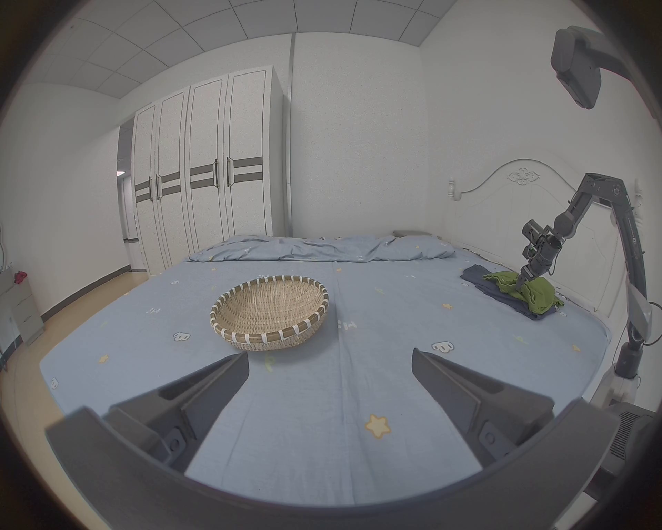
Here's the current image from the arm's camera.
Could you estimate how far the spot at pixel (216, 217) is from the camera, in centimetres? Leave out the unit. 132.0
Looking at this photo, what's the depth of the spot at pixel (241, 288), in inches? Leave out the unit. 18.2
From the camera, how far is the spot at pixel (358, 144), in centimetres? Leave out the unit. 165.5
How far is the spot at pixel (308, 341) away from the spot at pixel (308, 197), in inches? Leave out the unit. 67.0
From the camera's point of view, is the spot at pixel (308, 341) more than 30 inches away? Nope.
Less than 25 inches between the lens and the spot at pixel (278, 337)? Yep.
